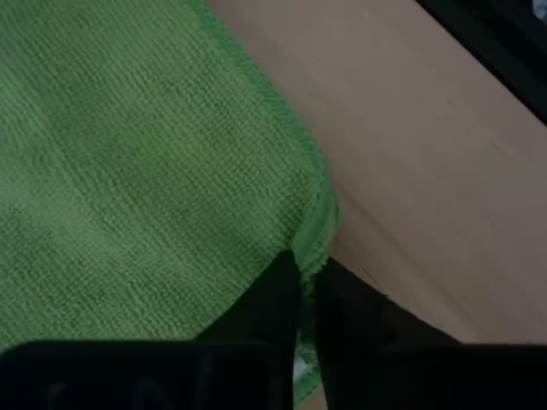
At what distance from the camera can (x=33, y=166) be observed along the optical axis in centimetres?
11.6

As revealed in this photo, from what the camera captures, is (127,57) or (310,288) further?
(127,57)

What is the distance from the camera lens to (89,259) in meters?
0.112

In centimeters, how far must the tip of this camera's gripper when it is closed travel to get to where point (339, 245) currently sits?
1.2

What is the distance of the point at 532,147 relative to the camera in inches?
4.18

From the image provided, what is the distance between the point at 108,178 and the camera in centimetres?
11.3

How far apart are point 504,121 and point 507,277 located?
4.5 cm

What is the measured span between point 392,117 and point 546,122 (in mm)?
44

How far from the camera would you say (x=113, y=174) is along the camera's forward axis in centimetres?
11.3

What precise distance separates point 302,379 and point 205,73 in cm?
9.5

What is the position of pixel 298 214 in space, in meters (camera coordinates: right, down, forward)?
(0.007, 0.003, 0.106)

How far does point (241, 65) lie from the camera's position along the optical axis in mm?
113

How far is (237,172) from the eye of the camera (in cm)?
11.0

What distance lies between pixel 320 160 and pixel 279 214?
0.065 feet

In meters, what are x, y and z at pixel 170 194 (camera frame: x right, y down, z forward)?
(-0.031, -0.003, 0.111)

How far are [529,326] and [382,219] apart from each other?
5.1 cm

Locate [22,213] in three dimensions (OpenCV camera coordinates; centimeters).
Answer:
(-8.0, 0.3, 11.6)

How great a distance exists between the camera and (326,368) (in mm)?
85

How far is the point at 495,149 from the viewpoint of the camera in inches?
4.22

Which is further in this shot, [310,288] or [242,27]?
[242,27]

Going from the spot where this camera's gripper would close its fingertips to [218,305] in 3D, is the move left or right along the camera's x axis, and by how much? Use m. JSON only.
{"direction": "left", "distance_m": 0.026}

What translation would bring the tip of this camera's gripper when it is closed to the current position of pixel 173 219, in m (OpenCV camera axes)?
(-0.040, -0.016, 0.001)

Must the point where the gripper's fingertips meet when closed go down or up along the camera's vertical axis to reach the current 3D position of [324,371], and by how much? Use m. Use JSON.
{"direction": "down", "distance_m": 0.020}

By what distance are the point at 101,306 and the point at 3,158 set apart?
58 millimetres
